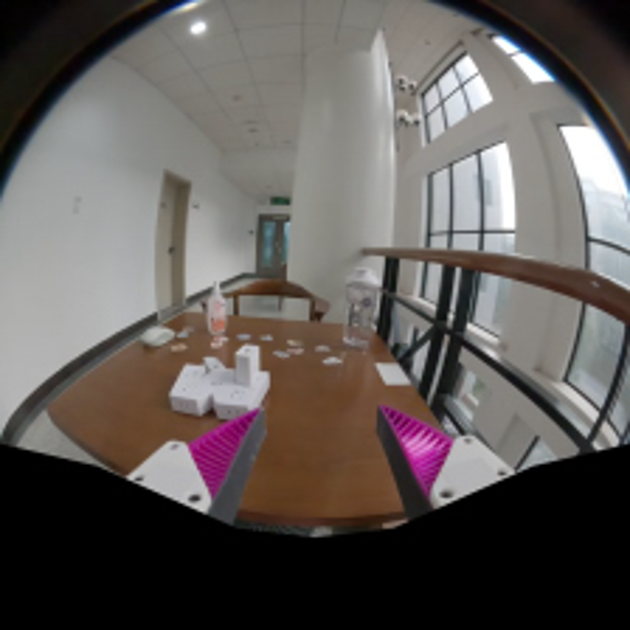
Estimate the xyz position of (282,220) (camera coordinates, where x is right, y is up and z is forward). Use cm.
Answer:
(-104.2, 296.4, 738.7)

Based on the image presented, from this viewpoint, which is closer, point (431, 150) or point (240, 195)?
point (431, 150)

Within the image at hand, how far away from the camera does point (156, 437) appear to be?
0.829ft

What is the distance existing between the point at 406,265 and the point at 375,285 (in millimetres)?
6052

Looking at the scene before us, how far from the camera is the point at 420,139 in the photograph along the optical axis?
16.376 ft

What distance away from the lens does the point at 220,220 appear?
515.2 centimetres

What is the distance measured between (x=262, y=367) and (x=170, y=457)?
438 millimetres

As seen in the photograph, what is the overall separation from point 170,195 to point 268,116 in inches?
80.73

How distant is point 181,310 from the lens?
362.6cm

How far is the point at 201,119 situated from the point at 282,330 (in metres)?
4.168

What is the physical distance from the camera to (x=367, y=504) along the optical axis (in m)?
0.199

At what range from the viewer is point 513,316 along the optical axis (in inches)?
92.91

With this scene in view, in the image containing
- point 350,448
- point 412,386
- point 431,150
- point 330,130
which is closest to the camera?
point 350,448

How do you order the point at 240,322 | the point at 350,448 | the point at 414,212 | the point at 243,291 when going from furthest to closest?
the point at 414,212
the point at 243,291
the point at 240,322
the point at 350,448

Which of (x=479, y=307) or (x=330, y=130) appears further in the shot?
(x=479, y=307)

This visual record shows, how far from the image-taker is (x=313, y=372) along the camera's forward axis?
50.5cm

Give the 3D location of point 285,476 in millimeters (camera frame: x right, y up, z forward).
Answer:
(-35, -189, 239)

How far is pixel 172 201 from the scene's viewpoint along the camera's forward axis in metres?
3.219

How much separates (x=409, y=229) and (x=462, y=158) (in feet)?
9.028

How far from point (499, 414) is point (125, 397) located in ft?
11.640

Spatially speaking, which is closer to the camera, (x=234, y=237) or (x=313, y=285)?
(x=313, y=285)

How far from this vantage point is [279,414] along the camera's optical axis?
35.7cm

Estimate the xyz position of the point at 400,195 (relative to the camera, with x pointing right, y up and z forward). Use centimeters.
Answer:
(245.5, 342.0, 620.5)
